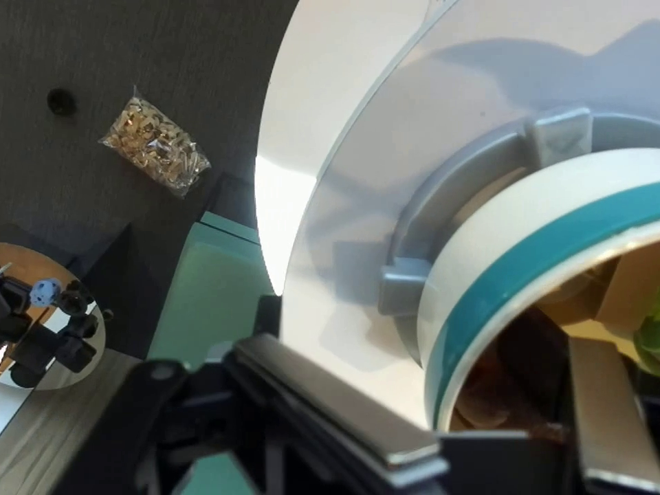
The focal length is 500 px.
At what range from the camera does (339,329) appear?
0.225m

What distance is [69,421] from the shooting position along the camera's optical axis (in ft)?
4.825

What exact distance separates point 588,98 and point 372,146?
0.075 metres

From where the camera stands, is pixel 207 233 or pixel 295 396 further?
pixel 207 233

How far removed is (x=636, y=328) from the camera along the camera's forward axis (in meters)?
0.185

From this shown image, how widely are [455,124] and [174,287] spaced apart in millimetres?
1030

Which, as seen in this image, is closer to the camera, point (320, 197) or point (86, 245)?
point (320, 197)

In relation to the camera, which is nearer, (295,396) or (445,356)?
(295,396)

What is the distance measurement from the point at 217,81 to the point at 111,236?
592 millimetres

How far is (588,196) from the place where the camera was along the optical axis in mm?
142

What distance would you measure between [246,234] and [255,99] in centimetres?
40.3

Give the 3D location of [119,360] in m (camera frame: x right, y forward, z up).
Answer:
(-0.748, 1.745, -0.401)

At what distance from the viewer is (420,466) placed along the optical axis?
0.072 metres

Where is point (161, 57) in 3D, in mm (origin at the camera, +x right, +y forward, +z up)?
(-442, 1296, 497)

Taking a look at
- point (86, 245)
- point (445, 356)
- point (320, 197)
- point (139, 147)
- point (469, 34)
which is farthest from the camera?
point (86, 245)

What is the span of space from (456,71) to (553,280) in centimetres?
8.3

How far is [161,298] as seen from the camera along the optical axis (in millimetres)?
1638

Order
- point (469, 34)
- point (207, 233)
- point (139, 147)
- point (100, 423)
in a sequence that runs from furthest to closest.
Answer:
point (139, 147), point (207, 233), point (469, 34), point (100, 423)

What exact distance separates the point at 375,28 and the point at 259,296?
0.713 meters

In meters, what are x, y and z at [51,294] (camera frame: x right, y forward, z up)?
(-0.701, 1.232, -0.119)

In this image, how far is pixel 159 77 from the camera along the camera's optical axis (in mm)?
1320

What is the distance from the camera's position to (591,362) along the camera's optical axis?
5.15 inches

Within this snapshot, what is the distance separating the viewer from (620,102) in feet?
0.593
